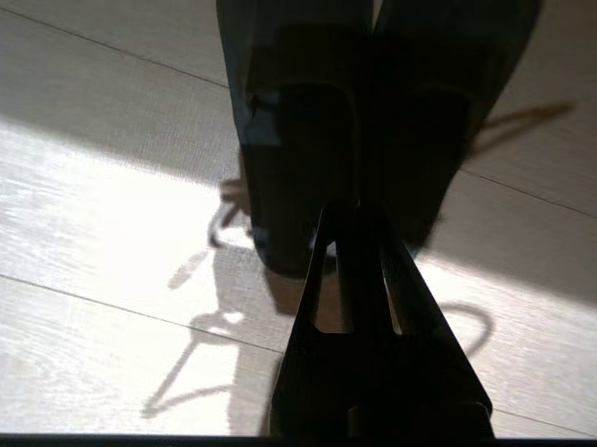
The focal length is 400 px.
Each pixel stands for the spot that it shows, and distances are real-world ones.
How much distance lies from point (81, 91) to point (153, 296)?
15.7 cm

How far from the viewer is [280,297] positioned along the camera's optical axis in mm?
321

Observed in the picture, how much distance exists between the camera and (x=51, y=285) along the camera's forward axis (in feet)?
1.04

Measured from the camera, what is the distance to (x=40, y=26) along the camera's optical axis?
0.28m

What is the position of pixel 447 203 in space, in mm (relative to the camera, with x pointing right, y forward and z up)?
(116, 307, 16)

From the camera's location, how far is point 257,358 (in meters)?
0.33

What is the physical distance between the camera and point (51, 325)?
0.32 meters

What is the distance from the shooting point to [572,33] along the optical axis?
28.1cm

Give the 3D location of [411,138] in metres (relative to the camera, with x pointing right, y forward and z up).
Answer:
(0.081, 0.281, 0.061)

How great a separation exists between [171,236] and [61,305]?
103 millimetres

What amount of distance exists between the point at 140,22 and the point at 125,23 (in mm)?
10

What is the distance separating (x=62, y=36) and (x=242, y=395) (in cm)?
30.0

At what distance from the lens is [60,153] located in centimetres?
29.5

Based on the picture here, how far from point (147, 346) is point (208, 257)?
0.09m

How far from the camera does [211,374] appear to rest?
1.098 feet

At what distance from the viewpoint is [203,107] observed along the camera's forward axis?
290mm

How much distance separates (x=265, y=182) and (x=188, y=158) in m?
0.06

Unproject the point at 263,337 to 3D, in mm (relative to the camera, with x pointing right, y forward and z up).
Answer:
(-29, 329, -93)
